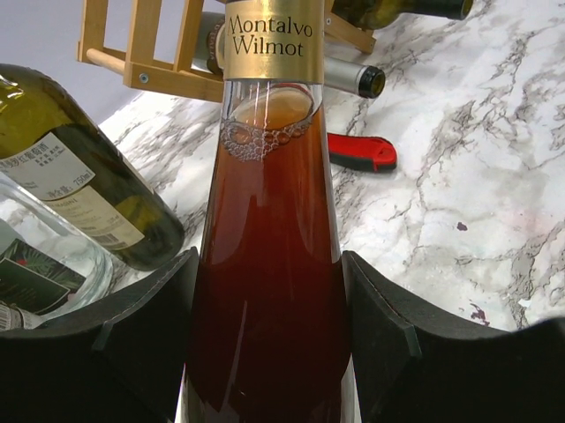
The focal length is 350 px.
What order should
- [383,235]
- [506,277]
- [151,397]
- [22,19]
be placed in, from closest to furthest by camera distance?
[151,397], [506,277], [383,235], [22,19]

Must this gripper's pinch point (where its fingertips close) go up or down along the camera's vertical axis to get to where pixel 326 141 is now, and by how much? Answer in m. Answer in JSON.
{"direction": "up", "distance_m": 0.045}

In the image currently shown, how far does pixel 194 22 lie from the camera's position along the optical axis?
0.405 meters

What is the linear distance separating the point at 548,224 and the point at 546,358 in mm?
310

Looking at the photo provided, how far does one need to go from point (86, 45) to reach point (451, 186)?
0.384 meters

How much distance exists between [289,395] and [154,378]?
0.041 m

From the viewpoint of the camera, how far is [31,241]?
295mm

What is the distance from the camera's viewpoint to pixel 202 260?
0.398 ft

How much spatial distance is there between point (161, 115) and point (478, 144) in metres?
0.455

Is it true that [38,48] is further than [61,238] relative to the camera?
Yes

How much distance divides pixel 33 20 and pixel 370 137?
0.499 m

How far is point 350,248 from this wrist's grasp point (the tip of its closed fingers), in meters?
0.185

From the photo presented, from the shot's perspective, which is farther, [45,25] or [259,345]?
[45,25]

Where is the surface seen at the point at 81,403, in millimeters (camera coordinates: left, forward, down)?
(38, 65, 35)

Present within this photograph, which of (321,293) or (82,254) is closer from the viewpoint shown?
(321,293)

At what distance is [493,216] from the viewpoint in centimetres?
30.0

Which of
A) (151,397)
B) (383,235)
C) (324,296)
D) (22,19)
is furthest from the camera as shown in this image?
(22,19)

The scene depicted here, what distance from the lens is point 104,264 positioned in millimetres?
376

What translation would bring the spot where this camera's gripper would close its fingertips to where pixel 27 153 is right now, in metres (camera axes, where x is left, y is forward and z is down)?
(0.170, 0.086, -0.062)

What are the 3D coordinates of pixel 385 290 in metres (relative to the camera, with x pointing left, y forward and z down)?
(-0.028, 0.098, 0.021)

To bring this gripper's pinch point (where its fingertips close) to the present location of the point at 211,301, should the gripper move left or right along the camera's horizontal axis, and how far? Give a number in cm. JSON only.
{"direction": "left", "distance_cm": 1.7}

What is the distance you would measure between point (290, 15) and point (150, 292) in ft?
0.305

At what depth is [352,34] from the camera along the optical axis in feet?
1.458

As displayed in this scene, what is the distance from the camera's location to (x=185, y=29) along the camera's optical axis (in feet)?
1.323

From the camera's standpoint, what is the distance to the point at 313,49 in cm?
11.2

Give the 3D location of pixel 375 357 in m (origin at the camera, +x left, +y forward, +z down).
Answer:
(-0.024, 0.092, 0.038)

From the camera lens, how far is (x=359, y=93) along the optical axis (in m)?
0.324
